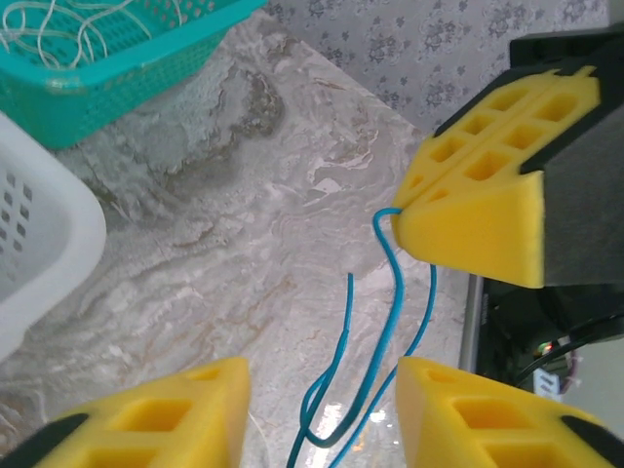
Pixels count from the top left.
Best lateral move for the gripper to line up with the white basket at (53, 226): left.
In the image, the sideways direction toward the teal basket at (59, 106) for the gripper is left.
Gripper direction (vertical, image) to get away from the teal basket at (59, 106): down.
